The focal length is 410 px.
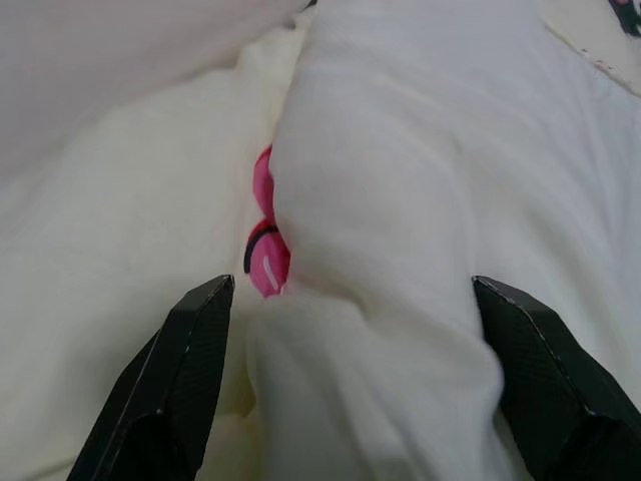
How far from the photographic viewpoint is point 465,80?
15.3 centimetres

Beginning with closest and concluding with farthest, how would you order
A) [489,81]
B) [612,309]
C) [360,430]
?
[360,430]
[612,309]
[489,81]

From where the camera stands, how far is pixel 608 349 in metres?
0.110

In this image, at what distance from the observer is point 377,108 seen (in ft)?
0.420

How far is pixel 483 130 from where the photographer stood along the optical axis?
13.6 centimetres

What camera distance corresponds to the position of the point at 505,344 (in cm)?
8.7

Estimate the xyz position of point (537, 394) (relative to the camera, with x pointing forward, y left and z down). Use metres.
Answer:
(0.076, -0.041, 0.030)

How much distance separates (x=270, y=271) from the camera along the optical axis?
0.125 metres

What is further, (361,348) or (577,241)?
(577,241)

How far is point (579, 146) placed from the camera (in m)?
0.157

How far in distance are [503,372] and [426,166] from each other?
57mm

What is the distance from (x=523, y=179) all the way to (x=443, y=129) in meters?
0.029

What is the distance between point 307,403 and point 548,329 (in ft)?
0.160

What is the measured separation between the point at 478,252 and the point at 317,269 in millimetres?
45

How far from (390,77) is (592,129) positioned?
0.316ft

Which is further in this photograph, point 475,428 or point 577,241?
point 577,241

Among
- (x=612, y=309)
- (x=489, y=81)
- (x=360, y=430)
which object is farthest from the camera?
(x=489, y=81)

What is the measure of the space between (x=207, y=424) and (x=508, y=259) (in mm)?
87

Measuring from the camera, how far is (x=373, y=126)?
120 mm

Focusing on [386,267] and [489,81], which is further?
[489,81]

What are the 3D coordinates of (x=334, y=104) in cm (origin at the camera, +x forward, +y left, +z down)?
(12.8, -0.4, -4.1)

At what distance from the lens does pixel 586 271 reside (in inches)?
4.61

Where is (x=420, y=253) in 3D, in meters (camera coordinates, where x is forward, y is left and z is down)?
(0.095, -0.023, 0.004)
